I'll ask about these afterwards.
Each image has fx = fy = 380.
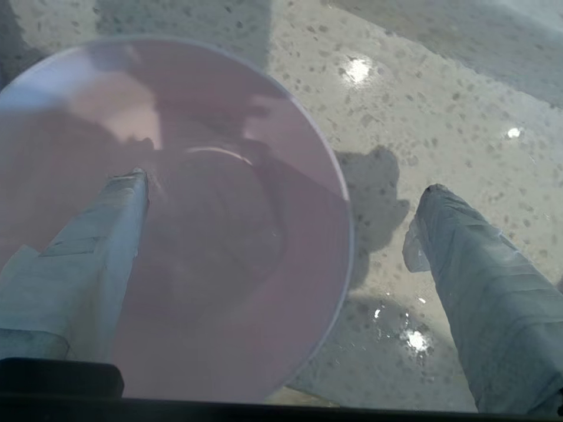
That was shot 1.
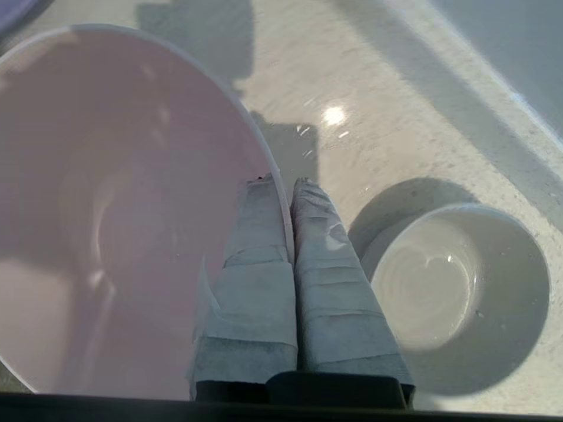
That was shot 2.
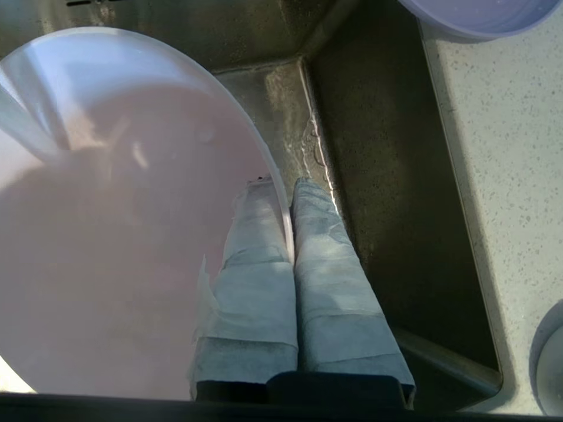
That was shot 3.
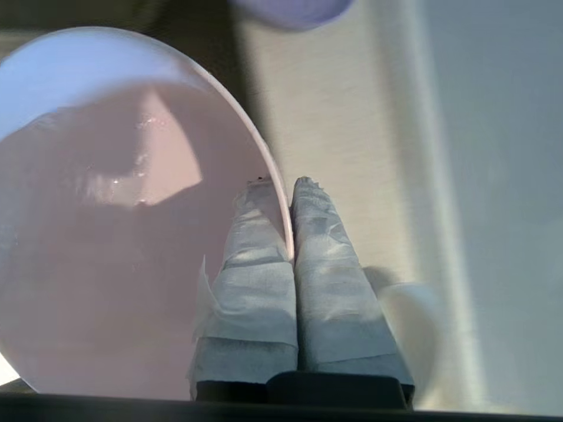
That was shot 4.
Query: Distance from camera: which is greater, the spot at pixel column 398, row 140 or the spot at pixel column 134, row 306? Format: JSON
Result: {"value": "spot at pixel column 398, row 140"}
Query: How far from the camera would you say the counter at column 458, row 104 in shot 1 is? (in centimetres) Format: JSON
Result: {"value_cm": 16.7}
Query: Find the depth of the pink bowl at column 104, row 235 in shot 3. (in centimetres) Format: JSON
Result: {"value_cm": 16.9}
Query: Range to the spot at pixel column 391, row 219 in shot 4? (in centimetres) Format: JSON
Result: {"value_cm": 42.0}
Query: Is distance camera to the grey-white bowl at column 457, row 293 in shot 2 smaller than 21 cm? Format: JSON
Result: {"value": false}
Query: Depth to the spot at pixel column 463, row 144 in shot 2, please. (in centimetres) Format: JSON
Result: {"value_cm": 27.8}
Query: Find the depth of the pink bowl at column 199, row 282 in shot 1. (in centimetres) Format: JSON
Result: {"value_cm": 16.3}
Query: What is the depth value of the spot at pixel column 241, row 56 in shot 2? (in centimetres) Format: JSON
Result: {"value_cm": 24.7}
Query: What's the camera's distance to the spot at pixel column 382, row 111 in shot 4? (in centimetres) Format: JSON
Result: {"value_cm": 42.1}
